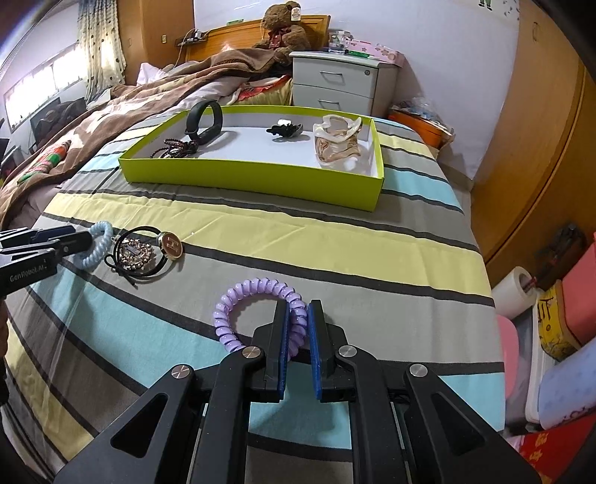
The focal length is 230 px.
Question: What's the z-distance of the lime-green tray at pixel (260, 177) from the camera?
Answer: Around 18 cm.

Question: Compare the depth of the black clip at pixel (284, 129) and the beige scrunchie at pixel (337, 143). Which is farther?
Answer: The black clip.

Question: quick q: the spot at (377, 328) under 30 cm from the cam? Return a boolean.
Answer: True

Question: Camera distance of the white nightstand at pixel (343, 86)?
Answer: Around 76 cm.

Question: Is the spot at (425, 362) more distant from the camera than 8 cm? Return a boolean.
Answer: True

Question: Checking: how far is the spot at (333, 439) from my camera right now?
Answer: Around 8 cm.

